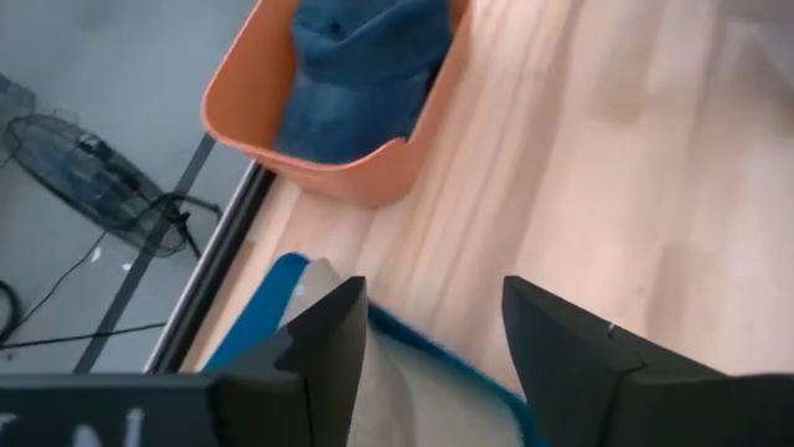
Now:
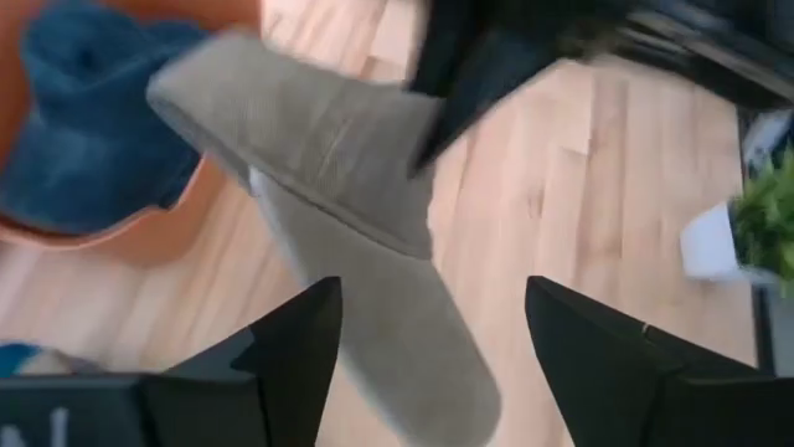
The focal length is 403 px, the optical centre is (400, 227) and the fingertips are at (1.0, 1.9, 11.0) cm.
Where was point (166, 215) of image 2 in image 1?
[405, 145]
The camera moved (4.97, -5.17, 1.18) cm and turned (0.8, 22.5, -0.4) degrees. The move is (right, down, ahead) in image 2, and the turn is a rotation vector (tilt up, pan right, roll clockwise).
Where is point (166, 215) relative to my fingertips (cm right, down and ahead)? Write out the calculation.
In image 1: (405, 145)
Lens distortion: small
Without the rotation = (405, 145) rotated by (-0.8, -22.5, 0.4) degrees = (240, 144)
Disparity in x = 240 - 166 = 74 px
Pixels from centre = 240 - 400 = -160 px
Depth = (focal length * move right - pixels from centre * move ahead) / disparity = (403 * 4.97 - (-160) * 1.18) / 74 = (2002.91 - (-188.8)) / 74 = 2191.71 / 74 = 29.6 cm
Right of the camera = (x - centre x) * depth / focal length = (166 - 400) * 29.6 / 403 = -17.2 cm
Down from the camera = (y - centre y) * depth / focal length = (215 - 227) * 29.6 / 403 = -0.9 cm
From the fingertips = (right, down, depth) - fingertips = (-17.2, -0.9, 29.6) - (1.0, 1.9, 11.0) = (-18.2, -2.8, 18.6) cm
Between the fingers? no
